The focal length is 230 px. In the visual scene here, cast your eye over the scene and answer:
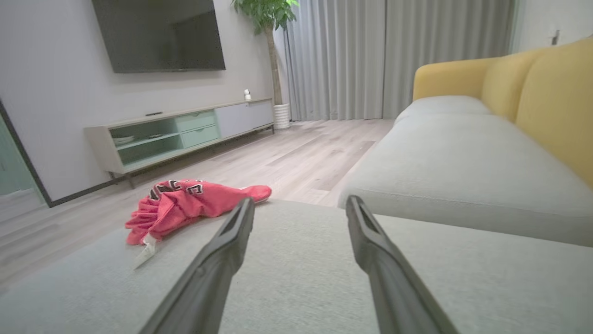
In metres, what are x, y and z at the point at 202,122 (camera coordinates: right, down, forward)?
(-0.932, -0.624, 2.246)

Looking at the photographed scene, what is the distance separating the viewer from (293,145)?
254.5 cm

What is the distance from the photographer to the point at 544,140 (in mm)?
795

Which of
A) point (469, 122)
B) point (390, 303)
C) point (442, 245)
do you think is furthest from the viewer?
point (469, 122)

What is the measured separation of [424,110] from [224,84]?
7.632 feet

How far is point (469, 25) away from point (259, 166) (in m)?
3.051

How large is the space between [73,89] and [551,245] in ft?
8.391

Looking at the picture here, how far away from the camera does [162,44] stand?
2.066 meters

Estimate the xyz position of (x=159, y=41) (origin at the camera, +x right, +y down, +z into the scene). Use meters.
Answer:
(-1.256, -1.322, 2.041)

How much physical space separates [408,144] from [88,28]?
240.5 centimetres

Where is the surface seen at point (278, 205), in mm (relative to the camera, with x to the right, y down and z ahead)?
(-39, 43, 489)

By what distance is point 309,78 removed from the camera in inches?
150.82

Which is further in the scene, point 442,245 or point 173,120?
point 173,120

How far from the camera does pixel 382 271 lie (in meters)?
0.072

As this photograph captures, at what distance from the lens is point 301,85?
3.948 meters

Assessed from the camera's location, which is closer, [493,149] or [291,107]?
[493,149]

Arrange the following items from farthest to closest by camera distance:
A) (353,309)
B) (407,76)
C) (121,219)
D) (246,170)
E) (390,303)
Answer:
(407,76) > (246,170) > (121,219) > (353,309) > (390,303)

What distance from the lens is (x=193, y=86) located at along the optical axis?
2.503 meters

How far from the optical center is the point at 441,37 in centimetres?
280.9

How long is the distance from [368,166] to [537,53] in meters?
1.233

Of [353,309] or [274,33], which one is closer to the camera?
[353,309]

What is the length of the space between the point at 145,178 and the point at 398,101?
333.6cm

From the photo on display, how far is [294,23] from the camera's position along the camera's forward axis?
3.586 m
